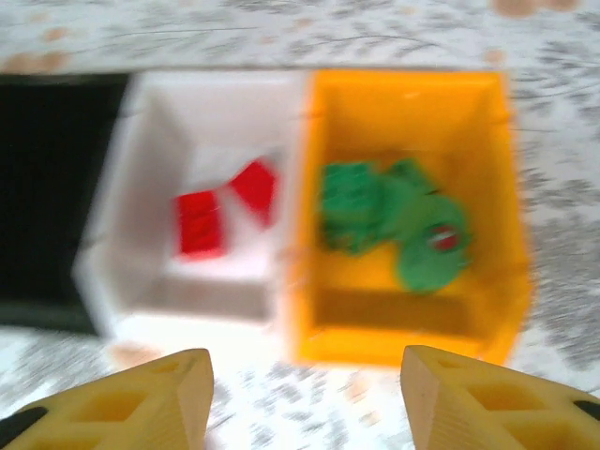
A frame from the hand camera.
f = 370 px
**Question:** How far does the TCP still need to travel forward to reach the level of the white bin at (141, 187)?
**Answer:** About 16 cm

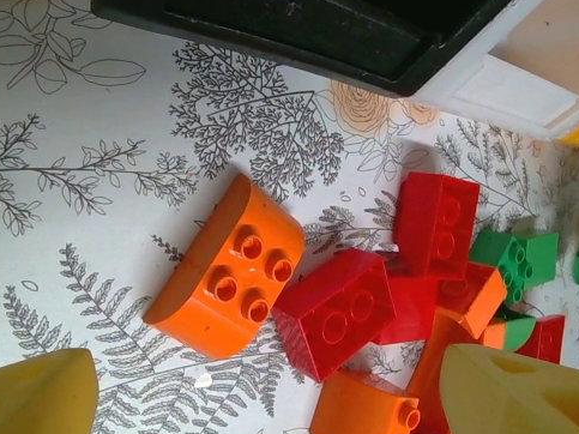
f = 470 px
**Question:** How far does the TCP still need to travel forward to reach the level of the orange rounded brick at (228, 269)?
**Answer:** About 6 cm

